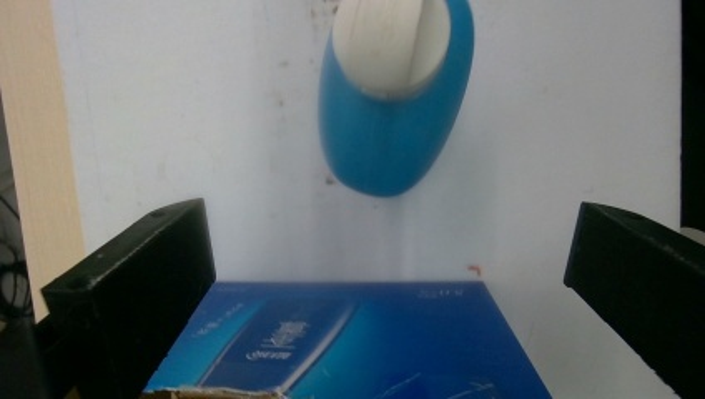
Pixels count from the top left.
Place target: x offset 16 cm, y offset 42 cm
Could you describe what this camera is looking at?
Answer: The camera looks down at a white surface with a few small marks on it and a pale wood-coloured strip along the left. A blue object with a whitish cap, like a bottle, is near the top, and a blue printed box is at the bottom. Two dark gripper fingers reach in from the left and right sides.
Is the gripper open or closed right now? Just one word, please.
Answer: Open
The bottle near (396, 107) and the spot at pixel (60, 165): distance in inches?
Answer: 14.6 in.
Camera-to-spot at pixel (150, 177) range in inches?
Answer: 12.8 in.
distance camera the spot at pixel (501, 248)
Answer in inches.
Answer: 10.9 in.
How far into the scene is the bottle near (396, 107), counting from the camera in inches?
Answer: 4.3 in.
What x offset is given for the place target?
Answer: 16 cm
